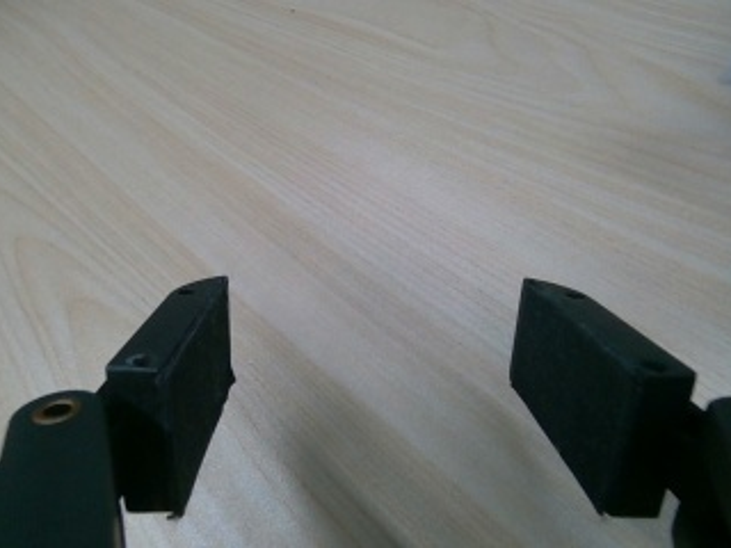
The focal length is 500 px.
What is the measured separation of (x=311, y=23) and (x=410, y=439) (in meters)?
0.18

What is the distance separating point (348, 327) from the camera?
0.438 ft

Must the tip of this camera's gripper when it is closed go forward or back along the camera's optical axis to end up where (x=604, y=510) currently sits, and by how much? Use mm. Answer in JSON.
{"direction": "back", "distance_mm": 41}

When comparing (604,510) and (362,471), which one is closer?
(604,510)

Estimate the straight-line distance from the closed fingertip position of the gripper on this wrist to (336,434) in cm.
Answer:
3.3

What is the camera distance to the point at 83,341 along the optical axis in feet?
0.46

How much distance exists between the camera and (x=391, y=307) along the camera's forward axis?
0.14 meters

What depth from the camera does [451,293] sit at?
0.14 metres

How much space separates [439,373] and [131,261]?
103mm

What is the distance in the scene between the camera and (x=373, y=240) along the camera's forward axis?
0.15m

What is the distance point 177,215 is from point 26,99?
12.5 centimetres

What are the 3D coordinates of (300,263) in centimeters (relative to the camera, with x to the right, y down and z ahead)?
(-2.0, -0.3, 14.7)

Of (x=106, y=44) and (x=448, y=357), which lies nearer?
(x=448, y=357)

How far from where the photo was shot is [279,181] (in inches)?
6.56

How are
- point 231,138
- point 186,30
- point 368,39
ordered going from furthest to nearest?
1. point 186,30
2. point 368,39
3. point 231,138

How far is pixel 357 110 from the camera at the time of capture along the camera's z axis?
0.596 feet

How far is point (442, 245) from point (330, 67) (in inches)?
3.92

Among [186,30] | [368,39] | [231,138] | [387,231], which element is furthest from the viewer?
[186,30]

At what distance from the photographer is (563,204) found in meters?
0.15

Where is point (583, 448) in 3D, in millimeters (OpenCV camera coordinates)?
(32, 26, 77)

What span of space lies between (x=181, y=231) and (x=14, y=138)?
4.31 inches

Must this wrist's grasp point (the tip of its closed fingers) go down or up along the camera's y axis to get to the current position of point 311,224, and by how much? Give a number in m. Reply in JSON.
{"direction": "up", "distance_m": 0.022}

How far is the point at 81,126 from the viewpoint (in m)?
0.20

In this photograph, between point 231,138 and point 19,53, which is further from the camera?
point 19,53

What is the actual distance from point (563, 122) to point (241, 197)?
108 mm

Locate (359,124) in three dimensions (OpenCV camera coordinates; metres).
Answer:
(-0.002, -0.053, 0.177)

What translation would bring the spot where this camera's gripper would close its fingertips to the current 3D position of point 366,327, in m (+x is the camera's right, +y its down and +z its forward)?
(0.001, 0.008, 0.020)
